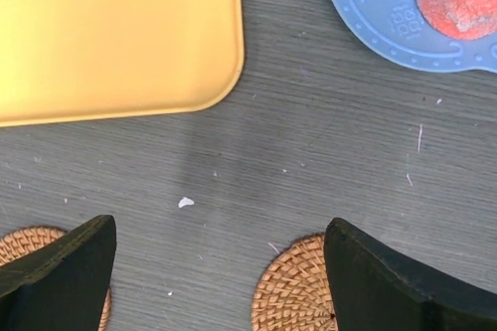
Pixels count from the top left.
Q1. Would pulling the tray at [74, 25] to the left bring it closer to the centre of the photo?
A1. no

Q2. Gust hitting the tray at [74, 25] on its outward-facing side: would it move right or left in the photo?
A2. right

